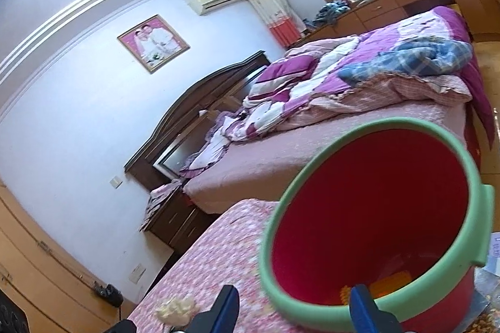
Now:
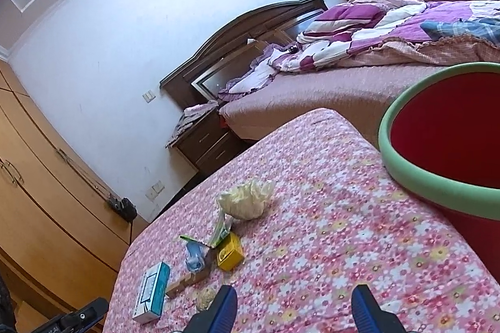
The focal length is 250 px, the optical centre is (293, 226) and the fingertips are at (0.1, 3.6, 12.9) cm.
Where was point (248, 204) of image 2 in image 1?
[175, 317]
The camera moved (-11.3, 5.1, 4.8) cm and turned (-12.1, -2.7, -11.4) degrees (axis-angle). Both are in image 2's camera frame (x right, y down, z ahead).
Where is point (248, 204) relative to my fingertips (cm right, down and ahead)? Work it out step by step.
In image 1: (175, 317)
Lens distortion: too large to triangulate
Depth by eye ≈ 27.5 cm
Right of the camera = (x − centre x) × depth ÷ focal length = (248 − 293) × 27.5 ÷ 250 = -5.0 cm
Down from the camera = (y − centre y) × depth ÷ focal length = (204 − 226) × 27.5 ÷ 250 = -2.4 cm
From the fingertips = (right, down, depth) − fingertips = (-5.0, -2.4, 27.5) − (0.1, 3.6, 12.9) = (-5.1, -6.0, 14.6) cm
Between the fingers? no
